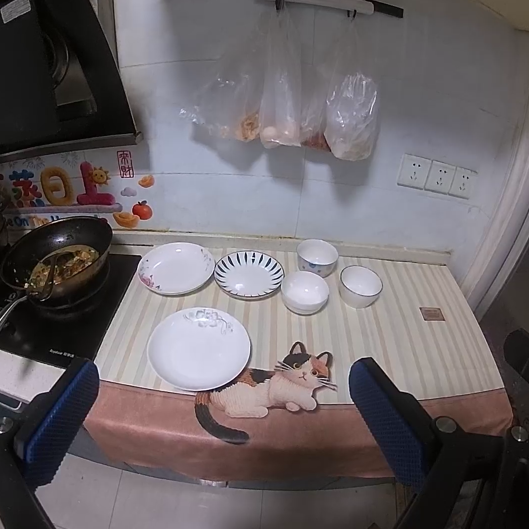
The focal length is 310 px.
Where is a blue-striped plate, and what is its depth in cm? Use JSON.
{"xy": [248, 274], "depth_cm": 85.5}
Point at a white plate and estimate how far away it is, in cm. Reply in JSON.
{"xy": [199, 348], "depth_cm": 67.0}
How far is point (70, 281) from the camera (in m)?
0.632
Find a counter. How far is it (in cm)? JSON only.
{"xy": [395, 331], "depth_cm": 68.5}
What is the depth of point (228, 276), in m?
0.852
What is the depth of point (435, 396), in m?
0.530
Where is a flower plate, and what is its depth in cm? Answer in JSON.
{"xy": [177, 274], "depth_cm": 85.9}
